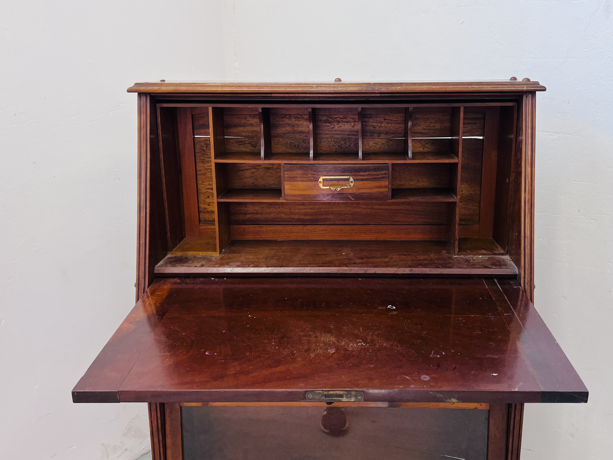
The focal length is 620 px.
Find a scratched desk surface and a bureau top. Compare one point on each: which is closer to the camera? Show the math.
Scratched desk surface: pixel (330, 343), depth ~ 92.1 cm
Bureau top: pixel (336, 88), depth ~ 108.8 cm
Depths: 92.1 < 108.8
Closer to the camera: scratched desk surface
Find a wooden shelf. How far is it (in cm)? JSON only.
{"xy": [336, 259], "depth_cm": 119.0}
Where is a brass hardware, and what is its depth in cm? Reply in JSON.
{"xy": [333, 395], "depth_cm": 82.6}
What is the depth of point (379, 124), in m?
1.259
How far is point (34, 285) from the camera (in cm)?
137.4
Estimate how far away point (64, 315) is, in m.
1.442
